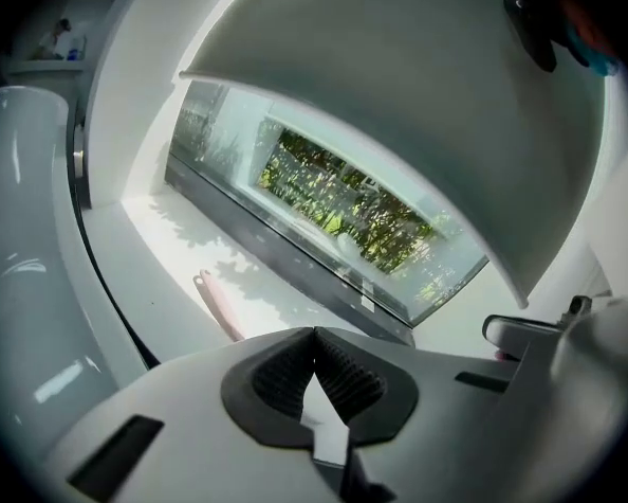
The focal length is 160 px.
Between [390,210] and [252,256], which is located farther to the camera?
[390,210]

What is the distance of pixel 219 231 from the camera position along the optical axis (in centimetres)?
38.3

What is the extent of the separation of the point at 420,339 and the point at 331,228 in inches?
20.05

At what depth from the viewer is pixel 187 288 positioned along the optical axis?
23.8cm

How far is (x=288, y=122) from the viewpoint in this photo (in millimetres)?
447

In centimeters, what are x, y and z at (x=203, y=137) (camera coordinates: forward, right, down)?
(50.6, -46.3, -48.0)

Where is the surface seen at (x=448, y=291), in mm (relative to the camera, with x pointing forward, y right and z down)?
(382, 399, 119)

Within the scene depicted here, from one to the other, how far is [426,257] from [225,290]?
57.4 centimetres

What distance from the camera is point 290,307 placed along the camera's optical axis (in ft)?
1.089

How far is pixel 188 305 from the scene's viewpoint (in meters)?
0.219

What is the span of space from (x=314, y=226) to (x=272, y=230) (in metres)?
0.285

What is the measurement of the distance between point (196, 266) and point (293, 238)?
254 mm

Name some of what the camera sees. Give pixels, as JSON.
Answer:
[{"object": "long window", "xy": [346, 210]}]

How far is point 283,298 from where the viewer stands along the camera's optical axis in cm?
34.2

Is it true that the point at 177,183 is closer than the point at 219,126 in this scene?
Yes

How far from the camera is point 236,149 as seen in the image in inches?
20.59

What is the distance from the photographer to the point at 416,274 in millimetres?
478

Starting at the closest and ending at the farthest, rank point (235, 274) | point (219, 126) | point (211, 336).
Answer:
1. point (211, 336)
2. point (235, 274)
3. point (219, 126)
